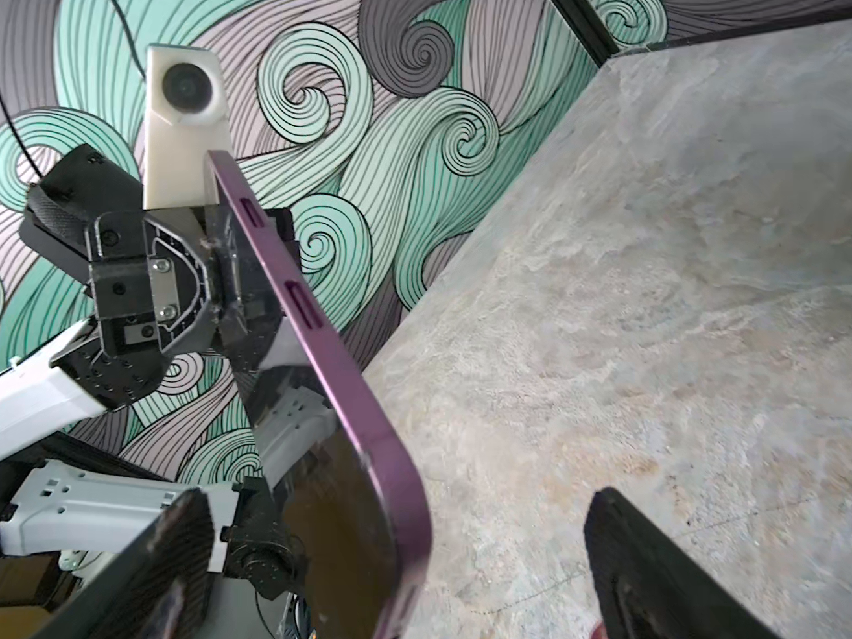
Q: fingertips—the dark purple phone at 341,472 distance? (Unit: cm) Round it. Number only.
A: 2
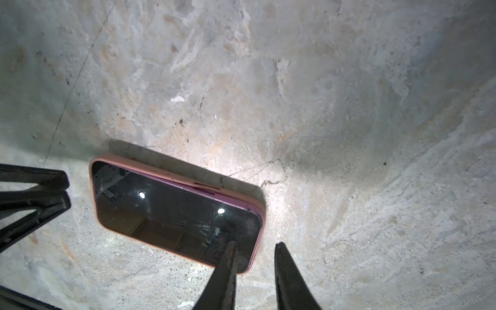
Q: fingertips—the pink-cased phone at 235,199 distance? (Unit: cm) Round it. Number only.
A: 5
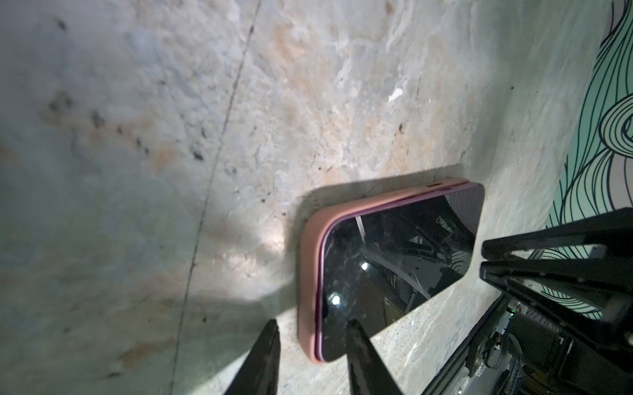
Q: fingertips—the pink phone case at 332,214 distance? (Unit: cm) Round it. Number only.
A: 5
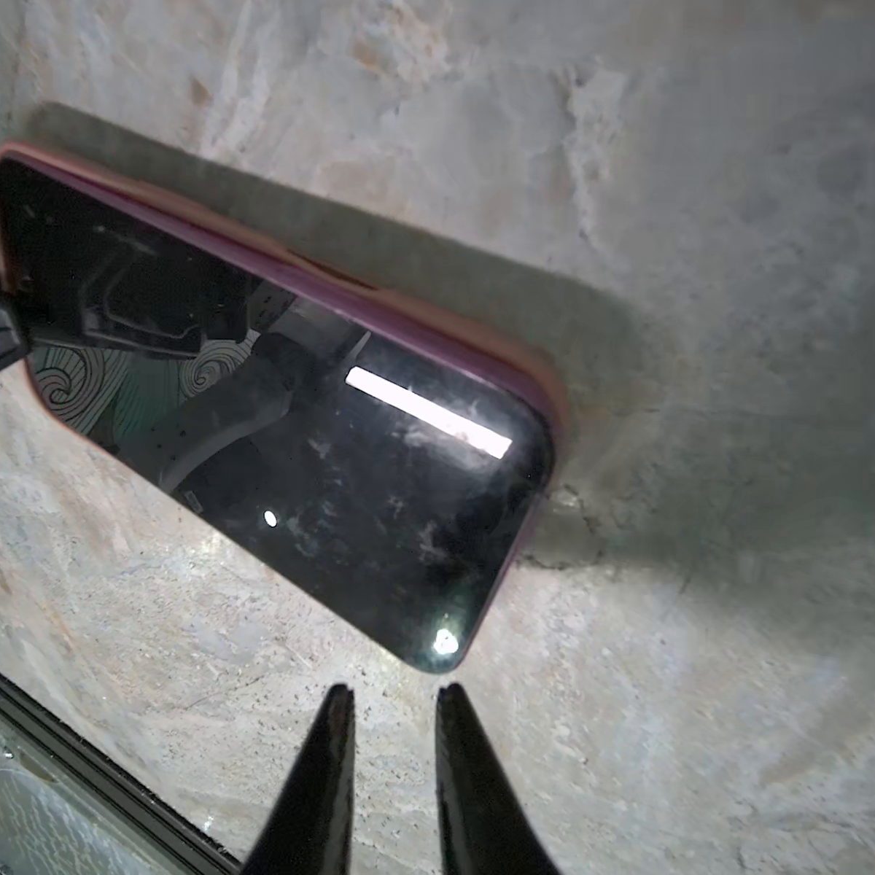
Q: fingertips—the phone at 340,421 distance? (Unit: cm) Round it. Number only.
A: 5
